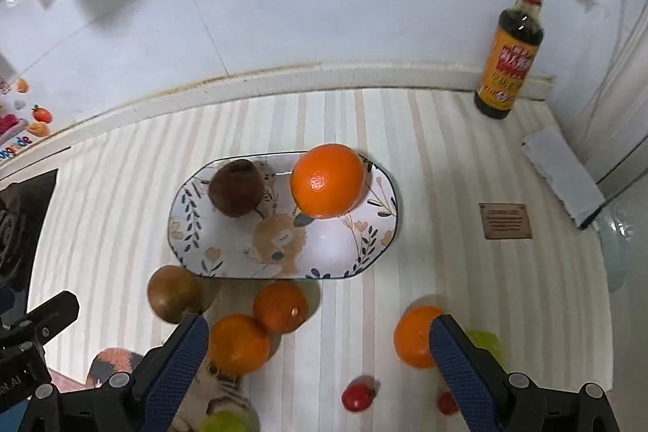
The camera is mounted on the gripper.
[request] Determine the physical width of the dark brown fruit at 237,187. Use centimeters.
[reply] 6.3 cm
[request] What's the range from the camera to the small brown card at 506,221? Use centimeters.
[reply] The camera is 33.0 cm from the small brown card at 506,221.
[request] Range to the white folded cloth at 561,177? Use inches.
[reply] Its depth is about 12.7 in.
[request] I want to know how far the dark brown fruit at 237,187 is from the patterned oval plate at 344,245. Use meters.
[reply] It's about 0.134 m.
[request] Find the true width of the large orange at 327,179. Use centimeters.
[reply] It's about 8.0 cm across.
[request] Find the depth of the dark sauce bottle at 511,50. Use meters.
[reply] About 0.266 m.
